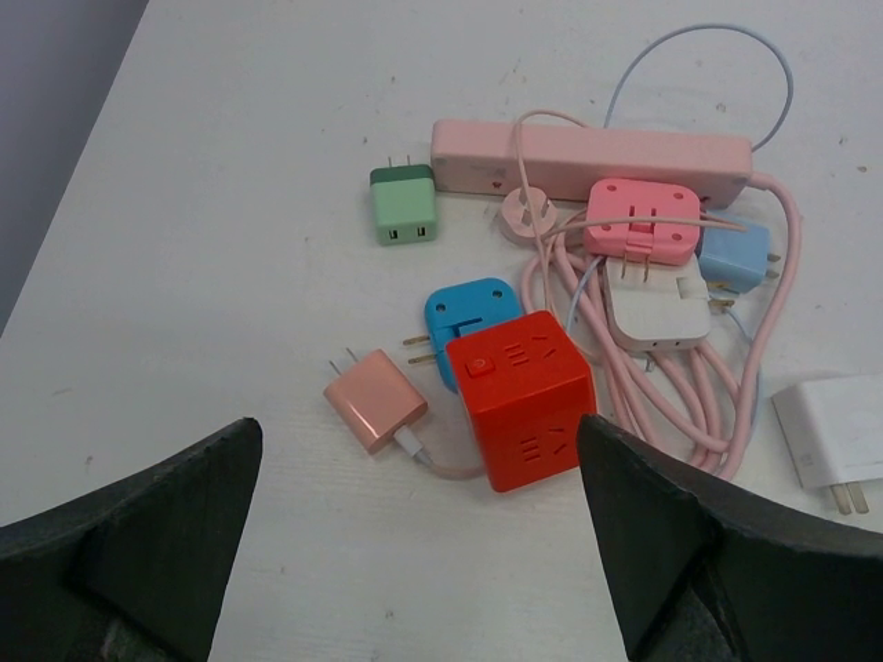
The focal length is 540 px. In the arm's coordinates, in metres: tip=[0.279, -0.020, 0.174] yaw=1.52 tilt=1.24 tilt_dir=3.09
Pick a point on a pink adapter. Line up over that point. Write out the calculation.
Pink adapter: pixel (614, 199)
Going straight down, the gripper lands at: (436, 492)
Gap right in the picture ≈ 0.109 m
Gap up in the picture ≈ 0.167 m
Picture right, in the arm's axes = (cos(yaw), sin(yaw)) = (cos(1.52), sin(1.52)) = (0.051, 0.999)
Picture up, in the arm's axes = (-sin(yaw), cos(yaw)) = (-0.999, 0.051)
Move = gap right × picture right + gap up × picture up = 0.109 × (0.051, 0.999) + 0.167 × (-0.999, 0.051) = (-0.161, 0.117) m
Target = tip + move = (0.279, -0.020) + (-0.161, 0.117) = (0.118, 0.097) m
Distance to move = √((-0.161)² + 0.117²) = 0.199 m
Lined up to begin with (within 0.02 m)? 0.199 ≥ 0.02, so no
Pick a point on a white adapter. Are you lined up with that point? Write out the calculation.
White adapter: pixel (657, 302)
Going straight down, the gripper lands at: (436, 492)
Gap right in the picture ≈ 0.127 m
Gap up in the picture ≈ 0.101 m
Picture right, in the arm's axes = (cos(yaw), sin(yaw)) = (cos(1.52), sin(1.52)) = (0.051, 0.999)
Picture up, in the arm's axes = (-sin(yaw), cos(yaw)) = (-0.999, 0.051)
Move = gap right × picture right + gap up × picture up = 0.127 × (0.051, 0.999) + 0.101 × (-0.999, 0.051) = (-0.094, 0.132) m
Target = tip + move = (0.279, -0.020) + (-0.094, 0.132) = (0.185, 0.112) m
Distance to move = √((-0.094)² + 0.132²) = 0.162 m
Lined up (within 0.02 m)? 0.162 ≥ 0.02, so no
